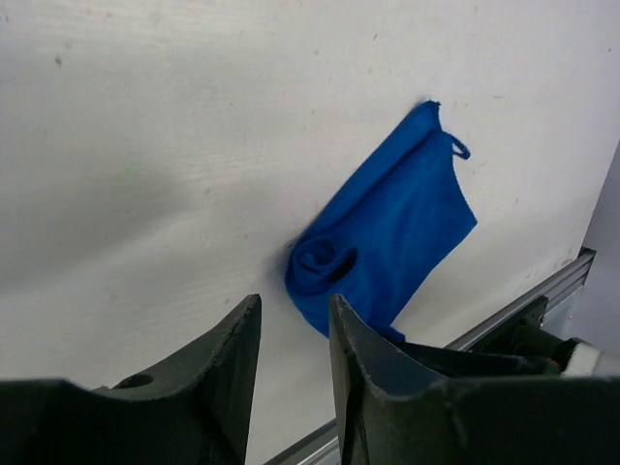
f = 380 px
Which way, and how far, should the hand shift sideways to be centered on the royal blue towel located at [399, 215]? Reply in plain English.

Maybe 7.1 cm right.

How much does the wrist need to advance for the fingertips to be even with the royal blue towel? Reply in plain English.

Looks like 11.9 cm.

